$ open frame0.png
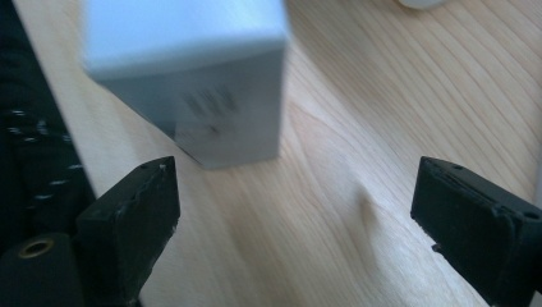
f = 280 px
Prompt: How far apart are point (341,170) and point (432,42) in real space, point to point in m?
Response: 0.086 meters

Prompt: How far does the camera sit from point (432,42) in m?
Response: 0.146 meters

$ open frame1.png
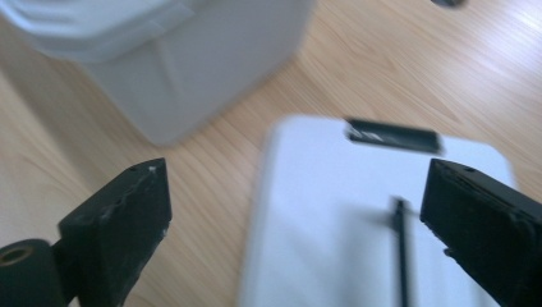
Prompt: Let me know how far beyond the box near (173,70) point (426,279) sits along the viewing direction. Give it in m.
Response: 0.037 meters

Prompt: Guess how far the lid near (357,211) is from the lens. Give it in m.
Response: 0.206 meters

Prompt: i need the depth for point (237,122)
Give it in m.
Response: 0.227 meters

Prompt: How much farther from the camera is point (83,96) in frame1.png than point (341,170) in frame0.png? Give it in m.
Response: 0.094 meters

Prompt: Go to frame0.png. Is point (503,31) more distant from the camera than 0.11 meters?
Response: yes

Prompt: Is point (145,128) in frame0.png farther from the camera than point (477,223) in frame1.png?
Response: yes

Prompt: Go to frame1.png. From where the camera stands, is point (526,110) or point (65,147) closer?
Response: point (65,147)

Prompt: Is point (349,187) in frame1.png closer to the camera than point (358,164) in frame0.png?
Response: no

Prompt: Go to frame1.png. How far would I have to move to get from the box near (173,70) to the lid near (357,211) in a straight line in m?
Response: 0.157 meters

